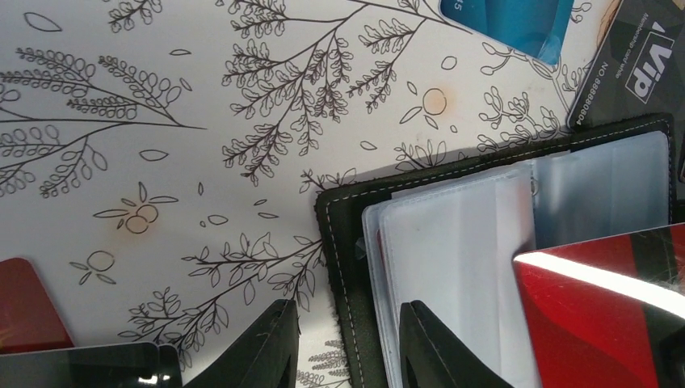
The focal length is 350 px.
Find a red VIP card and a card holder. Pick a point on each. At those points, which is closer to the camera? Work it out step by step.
Red VIP card: at (31, 326), depth ≈ 8.7 cm
Card holder: at (343, 202), depth ≈ 10.7 cm
Compare the depths: 8.7 < 10.7
Answer: red VIP card
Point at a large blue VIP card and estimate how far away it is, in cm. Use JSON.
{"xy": [527, 23], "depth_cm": 12.4}
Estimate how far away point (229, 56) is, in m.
0.094
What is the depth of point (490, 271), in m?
0.116
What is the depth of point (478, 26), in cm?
11.7
